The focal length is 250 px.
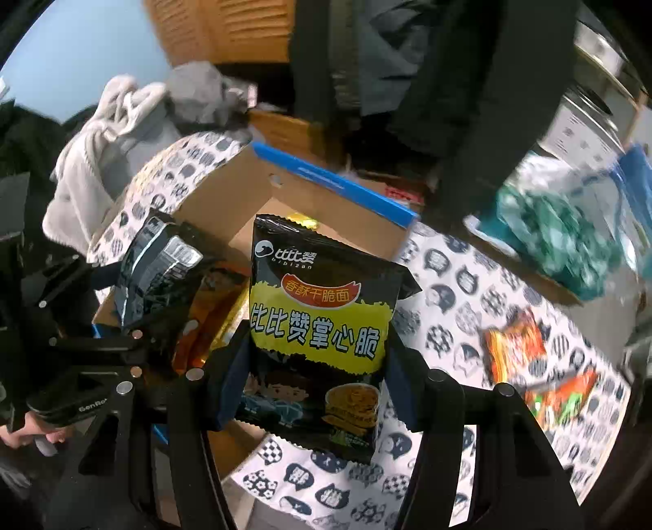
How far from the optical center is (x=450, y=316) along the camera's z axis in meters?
0.269

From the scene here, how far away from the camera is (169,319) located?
0.495 ft

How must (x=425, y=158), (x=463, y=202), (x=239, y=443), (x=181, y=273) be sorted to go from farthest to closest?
(x=425, y=158) → (x=463, y=202) → (x=239, y=443) → (x=181, y=273)

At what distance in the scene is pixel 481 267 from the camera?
11.18 inches

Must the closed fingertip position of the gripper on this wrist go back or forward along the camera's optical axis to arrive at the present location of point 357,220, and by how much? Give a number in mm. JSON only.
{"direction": "forward", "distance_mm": 155}

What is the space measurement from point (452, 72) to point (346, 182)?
34.7cm

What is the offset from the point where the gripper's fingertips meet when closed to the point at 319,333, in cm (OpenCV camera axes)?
(0.0, -0.9, -3.2)

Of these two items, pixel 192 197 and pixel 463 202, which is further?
pixel 463 202

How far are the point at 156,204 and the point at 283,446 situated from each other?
18.53 inches

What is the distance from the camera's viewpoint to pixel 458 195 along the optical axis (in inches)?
13.61

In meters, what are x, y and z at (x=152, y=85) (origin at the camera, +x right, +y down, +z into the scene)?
(-0.373, -0.411, 0.373)

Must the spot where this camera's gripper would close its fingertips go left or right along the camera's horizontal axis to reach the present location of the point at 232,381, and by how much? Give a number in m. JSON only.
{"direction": "left", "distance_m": 0.031}

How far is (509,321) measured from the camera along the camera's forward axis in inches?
10.19

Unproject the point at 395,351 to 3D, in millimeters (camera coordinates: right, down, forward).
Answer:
(31, 33, 89)

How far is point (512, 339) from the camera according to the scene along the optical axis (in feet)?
0.698

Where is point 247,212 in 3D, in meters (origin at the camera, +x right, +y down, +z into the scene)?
(-0.102, -0.077, 0.362)

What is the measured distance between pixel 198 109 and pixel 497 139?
2.465 ft

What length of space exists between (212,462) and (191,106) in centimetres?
81.5

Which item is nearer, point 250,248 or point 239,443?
point 239,443

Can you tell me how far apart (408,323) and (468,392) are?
8.56 inches

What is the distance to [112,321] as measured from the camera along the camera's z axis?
224 millimetres

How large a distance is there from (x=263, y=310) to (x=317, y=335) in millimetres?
25

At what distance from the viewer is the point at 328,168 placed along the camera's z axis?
81.6cm

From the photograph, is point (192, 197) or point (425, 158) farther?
point (425, 158)

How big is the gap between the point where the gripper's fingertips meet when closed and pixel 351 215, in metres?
0.184

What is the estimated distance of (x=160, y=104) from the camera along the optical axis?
0.380 metres

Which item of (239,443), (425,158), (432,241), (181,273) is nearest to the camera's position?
(181,273)
